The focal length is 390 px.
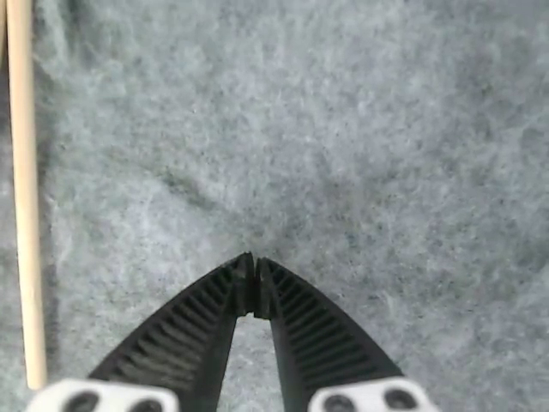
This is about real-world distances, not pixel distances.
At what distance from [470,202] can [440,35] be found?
0.05 metres

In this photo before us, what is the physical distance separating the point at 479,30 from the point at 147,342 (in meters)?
0.12

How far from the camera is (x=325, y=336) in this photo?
9.3cm

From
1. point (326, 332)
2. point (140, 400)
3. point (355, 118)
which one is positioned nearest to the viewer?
point (140, 400)

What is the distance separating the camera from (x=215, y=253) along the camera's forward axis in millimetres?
125

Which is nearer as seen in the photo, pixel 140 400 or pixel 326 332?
pixel 140 400

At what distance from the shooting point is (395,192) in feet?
0.40

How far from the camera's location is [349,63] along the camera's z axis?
0.11m

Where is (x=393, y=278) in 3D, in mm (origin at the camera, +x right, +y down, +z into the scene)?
(36, 24, 127)

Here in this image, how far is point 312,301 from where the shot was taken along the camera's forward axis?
0.10m

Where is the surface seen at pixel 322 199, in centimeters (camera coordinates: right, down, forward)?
(1.2, -0.2, 12.1)

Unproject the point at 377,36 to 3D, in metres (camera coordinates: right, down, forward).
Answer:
(0.027, -0.049, 0.111)

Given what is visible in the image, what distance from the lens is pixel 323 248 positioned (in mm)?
125

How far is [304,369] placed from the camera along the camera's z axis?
0.08 metres

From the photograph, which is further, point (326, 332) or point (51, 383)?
point (51, 383)

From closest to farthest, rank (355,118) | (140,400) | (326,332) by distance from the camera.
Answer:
(140,400) → (326,332) → (355,118)

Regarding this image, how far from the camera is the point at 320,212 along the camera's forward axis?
0.401 feet

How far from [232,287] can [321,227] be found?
3.4 centimetres

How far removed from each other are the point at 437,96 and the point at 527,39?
2.9 centimetres

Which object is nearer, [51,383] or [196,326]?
[196,326]

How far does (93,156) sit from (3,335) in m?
0.07

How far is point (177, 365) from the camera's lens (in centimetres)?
8.3

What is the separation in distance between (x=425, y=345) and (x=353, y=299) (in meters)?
0.03
